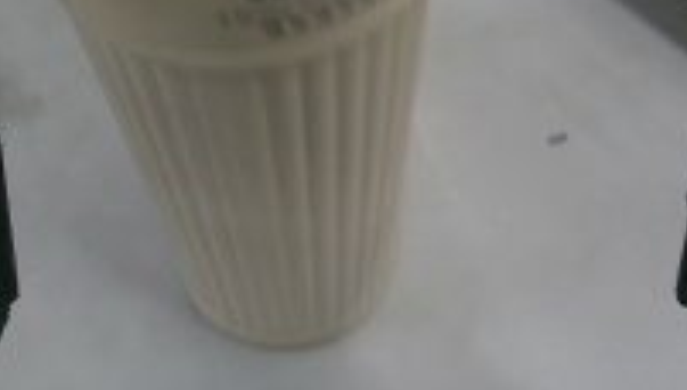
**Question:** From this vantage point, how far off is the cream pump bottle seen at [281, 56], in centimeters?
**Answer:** 10.3

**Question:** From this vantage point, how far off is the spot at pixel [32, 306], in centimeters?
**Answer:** 19.1

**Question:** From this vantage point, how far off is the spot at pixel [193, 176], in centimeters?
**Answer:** 12.8

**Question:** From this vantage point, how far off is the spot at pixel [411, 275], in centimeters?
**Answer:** 19.6

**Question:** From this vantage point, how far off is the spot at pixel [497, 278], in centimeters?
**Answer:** 19.6

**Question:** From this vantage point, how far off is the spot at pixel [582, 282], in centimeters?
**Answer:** 19.6

